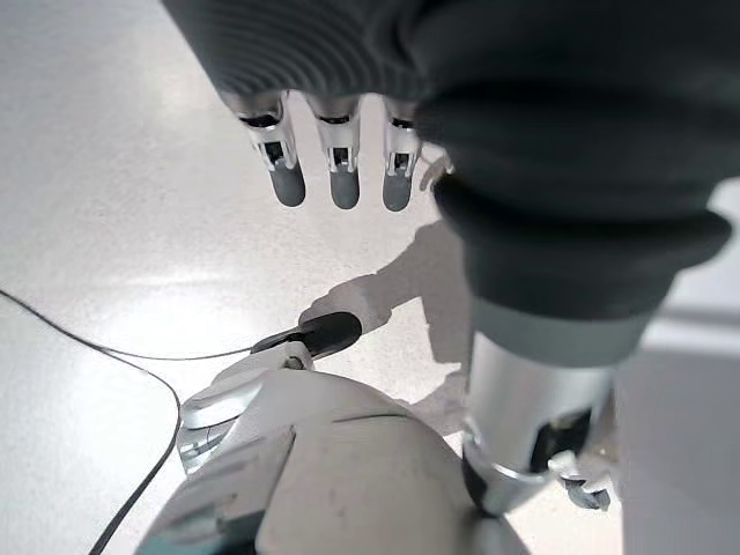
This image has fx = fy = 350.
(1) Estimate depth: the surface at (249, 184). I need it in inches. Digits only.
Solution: 25.2
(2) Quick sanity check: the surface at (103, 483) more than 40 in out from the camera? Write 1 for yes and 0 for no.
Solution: 0
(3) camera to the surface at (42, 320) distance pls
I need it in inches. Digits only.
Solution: 23.1
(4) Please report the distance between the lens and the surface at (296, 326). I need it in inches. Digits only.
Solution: 25.6
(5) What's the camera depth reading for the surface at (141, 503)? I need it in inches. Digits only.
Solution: 23.9
